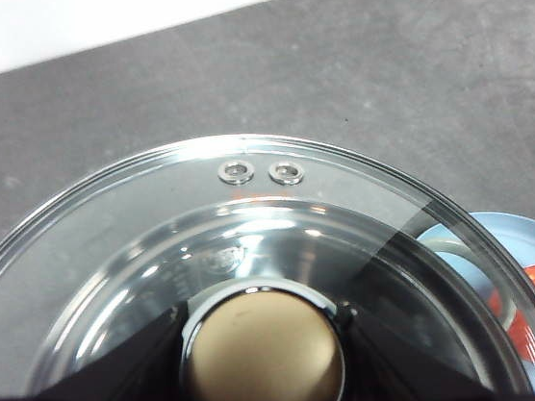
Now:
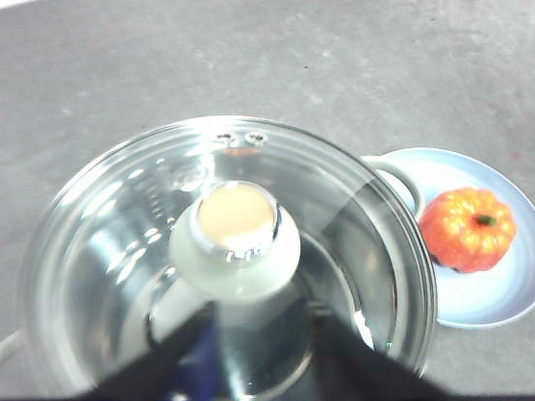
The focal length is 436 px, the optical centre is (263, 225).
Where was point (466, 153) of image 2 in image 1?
[534, 214]
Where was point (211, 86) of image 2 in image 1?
hidden
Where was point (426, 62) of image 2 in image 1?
[479, 112]
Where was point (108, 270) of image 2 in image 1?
hidden
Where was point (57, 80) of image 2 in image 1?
[83, 138]
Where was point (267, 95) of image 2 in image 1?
hidden
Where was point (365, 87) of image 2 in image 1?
[412, 141]
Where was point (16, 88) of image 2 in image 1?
[41, 148]
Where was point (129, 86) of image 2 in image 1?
[158, 143]
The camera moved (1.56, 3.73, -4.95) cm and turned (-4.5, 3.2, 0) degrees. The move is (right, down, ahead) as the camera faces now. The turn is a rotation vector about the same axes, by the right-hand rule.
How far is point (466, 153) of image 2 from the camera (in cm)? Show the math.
In image 1: (534, 214)
Lens distortion: small
Corrected for the turn = (534, 214) rotated by (4.5, -3.2, 0) degrees = (503, 180)
Disparity in x = 503 - 466 = 37 px
Pixels from centre = 503 - 263 = 240 px
Depth = (focal length * move right - pixels from centre * move ahead) / disparity = (436 * 1.56 - 240 * (-4.95)) / 37 = (680.16 - (-1188)) / 37 = 1868.16 / 37 = 50.5 cm
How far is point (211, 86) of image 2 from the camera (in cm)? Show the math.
In image 1: hidden, so can't triangulate
Depth by eye: about 54.5 cm
